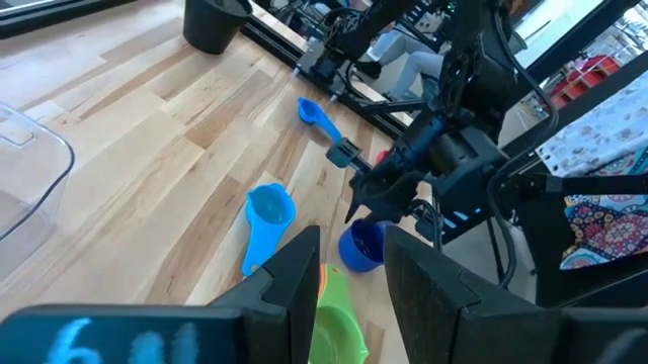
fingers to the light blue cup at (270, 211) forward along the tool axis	32.1 cm.
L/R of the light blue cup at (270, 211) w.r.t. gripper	Left.
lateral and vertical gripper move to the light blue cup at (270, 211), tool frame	8.8 cm to the left, 13.6 cm down.
